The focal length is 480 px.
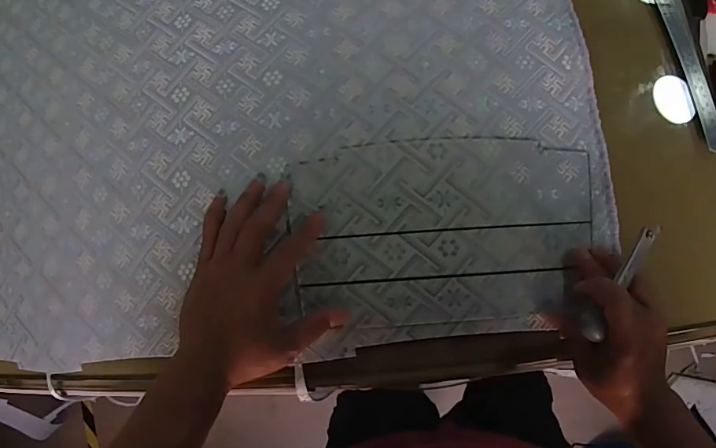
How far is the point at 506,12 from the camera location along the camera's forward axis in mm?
421

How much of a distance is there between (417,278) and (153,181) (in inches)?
10.25

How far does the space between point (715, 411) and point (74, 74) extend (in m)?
1.824

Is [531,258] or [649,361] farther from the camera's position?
[531,258]

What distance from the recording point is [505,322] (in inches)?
15.37

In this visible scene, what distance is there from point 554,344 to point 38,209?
21.02 inches

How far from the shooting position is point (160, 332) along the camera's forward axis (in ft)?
1.345

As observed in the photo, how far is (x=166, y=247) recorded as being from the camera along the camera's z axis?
419mm

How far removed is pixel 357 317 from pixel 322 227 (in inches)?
3.20

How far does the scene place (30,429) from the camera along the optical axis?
1173 millimetres

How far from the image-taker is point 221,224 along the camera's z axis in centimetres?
39.9

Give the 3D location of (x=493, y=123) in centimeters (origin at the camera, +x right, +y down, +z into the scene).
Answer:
(11.9, -9.1, 41.3)

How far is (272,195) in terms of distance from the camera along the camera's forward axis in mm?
411

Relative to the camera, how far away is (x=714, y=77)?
42.0 cm

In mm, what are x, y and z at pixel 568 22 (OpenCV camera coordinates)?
(201, -204, 413)

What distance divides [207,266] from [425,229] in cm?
18.4

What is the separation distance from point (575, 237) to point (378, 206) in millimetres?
175

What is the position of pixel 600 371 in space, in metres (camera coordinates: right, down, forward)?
(0.198, 0.118, 0.347)

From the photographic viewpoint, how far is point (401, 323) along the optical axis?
397mm
